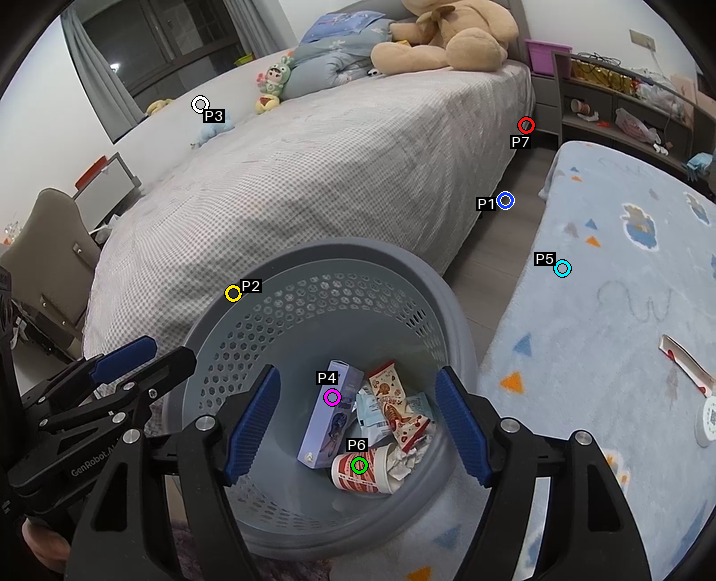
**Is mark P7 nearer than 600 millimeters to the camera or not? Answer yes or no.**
No.

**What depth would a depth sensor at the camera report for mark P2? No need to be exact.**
About 267 millimeters.

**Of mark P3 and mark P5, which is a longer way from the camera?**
Mark P3, I'd say.

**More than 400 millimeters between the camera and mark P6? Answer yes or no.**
No.

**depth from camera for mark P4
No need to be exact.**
Approximately 342 millimeters.

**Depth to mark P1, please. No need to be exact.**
Its depth is about 896 millimeters.

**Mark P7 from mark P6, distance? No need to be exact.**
1350 millimeters or so.

